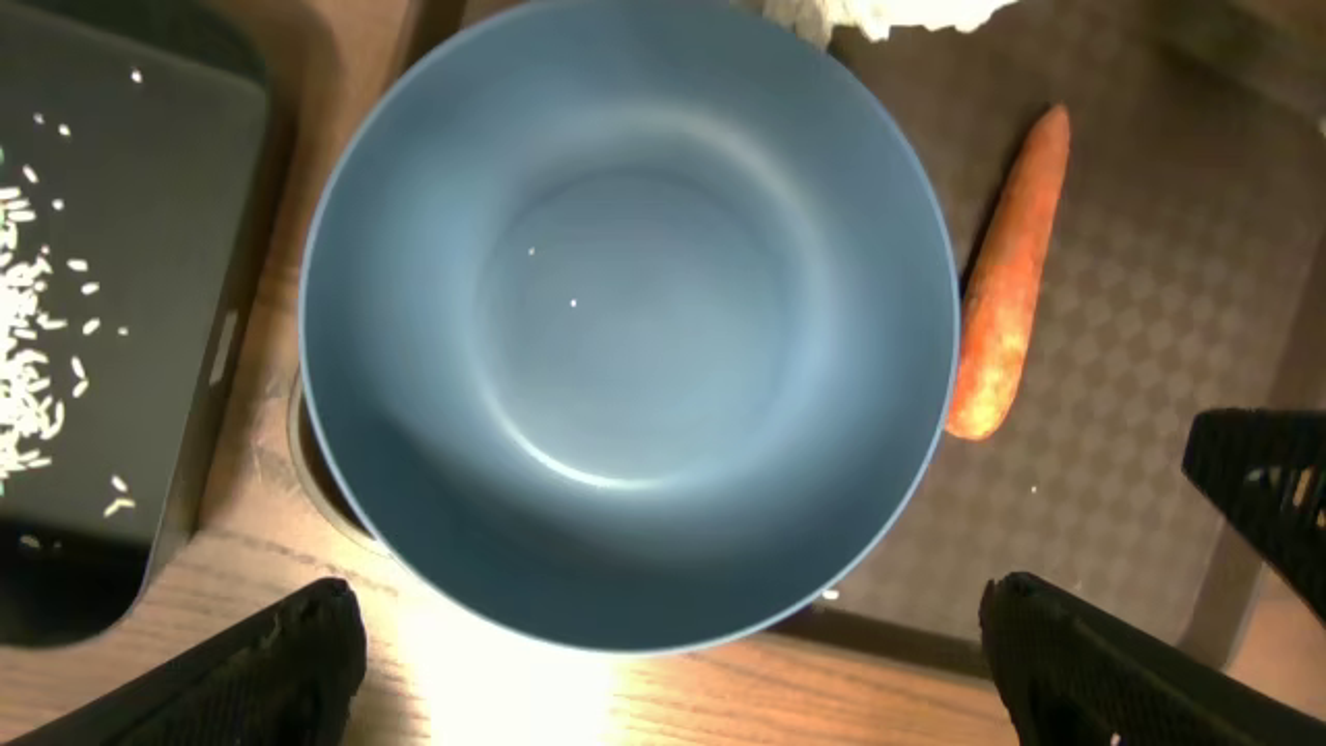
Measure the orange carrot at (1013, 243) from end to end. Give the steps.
Real size: about 12.7 cm
Endpoints: (972, 438), (1039, 122)
Size in the image = sqrt((1039 - 972)^2 + (438 - 122)^2) = 323 px
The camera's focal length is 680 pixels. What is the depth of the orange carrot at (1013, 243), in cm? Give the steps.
Depth = focal length * real size / size in the image = 680 * 12.7 / 323 = 26.7 cm
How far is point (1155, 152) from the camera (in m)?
0.29
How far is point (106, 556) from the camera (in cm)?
21.9
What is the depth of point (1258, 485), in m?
0.13
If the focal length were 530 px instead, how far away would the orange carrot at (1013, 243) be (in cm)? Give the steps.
Depth = focal length * real size / size in the image = 530 * 12.7 / 323 = 20.8 cm
